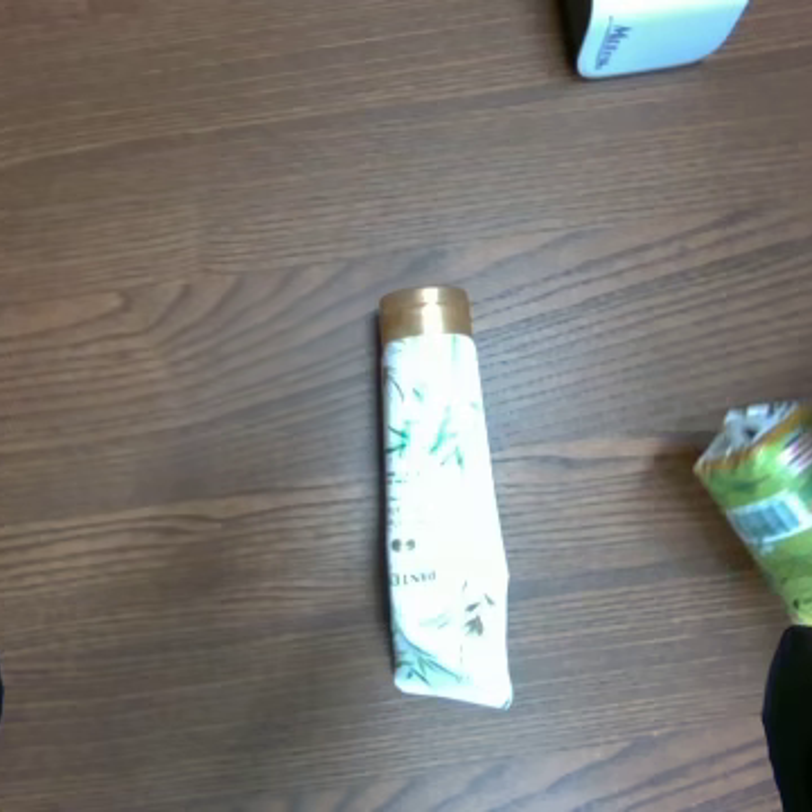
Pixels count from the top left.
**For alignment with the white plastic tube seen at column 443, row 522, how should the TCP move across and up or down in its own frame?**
Move the gripper 36mm to the right and 134mm down.

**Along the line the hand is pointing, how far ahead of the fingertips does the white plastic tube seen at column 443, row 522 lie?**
225mm along the approach axis.

